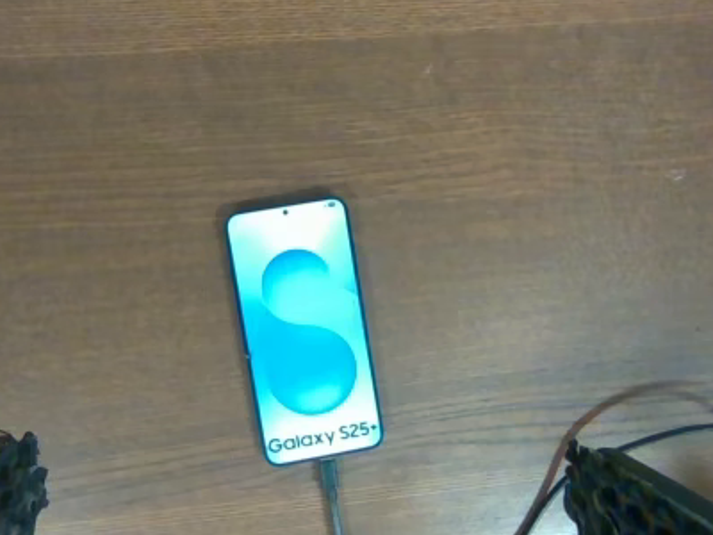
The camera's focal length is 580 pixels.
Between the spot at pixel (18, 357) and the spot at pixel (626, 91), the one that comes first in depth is the spot at pixel (18, 357).
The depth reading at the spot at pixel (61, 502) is 34.2 centimetres.
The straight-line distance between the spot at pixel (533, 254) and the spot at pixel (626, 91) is 12.5 centimetres.
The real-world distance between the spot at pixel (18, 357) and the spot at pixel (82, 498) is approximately 9.5 centimetres.
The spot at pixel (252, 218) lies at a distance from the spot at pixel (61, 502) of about 21.0 centimetres.
